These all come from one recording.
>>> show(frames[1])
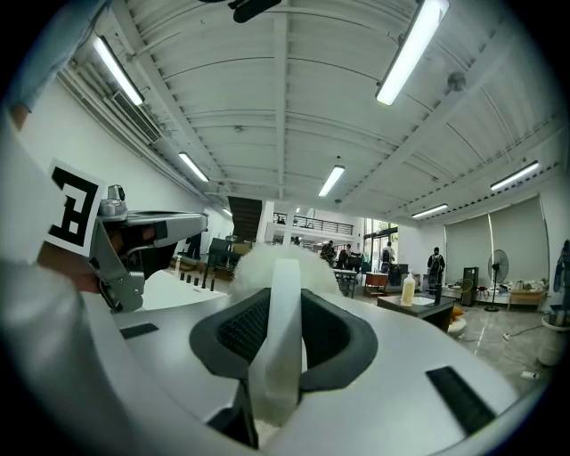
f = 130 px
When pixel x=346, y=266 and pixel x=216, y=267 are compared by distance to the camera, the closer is pixel x=216, y=267.
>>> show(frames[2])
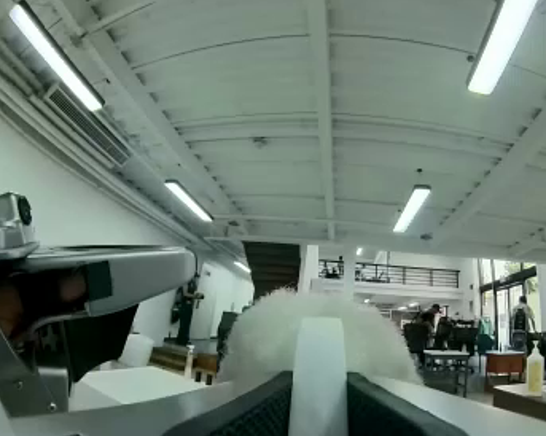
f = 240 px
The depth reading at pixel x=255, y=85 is 2.00 m.
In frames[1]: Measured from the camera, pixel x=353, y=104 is 1.24 m away.
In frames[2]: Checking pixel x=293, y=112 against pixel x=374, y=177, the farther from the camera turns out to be pixel x=374, y=177.
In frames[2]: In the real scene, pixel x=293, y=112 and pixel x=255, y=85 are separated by 0.42 m, point to point.
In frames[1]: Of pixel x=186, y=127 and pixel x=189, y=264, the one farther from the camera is pixel x=189, y=264.
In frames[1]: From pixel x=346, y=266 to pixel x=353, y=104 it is 4.62 m.
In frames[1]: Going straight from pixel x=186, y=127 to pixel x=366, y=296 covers 6.01 m.
